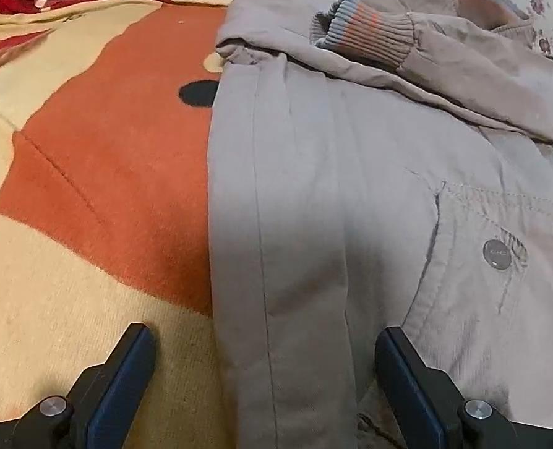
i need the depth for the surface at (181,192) About 149mm
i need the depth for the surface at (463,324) About 124mm
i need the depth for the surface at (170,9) About 328mm
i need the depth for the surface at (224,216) About 133mm
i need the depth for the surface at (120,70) About 210mm
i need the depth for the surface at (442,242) About 145mm
